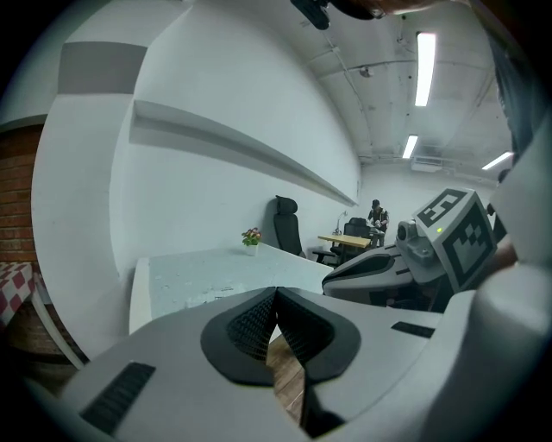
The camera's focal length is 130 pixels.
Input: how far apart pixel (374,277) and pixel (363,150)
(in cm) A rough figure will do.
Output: 498cm.
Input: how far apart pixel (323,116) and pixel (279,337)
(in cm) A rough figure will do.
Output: 236cm.
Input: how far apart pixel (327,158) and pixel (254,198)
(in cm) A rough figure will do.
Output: 135cm.
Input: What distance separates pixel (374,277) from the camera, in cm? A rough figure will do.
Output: 11cm.
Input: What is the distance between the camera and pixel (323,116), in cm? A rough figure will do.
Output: 155cm.
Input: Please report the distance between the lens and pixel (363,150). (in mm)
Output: 3476mm.
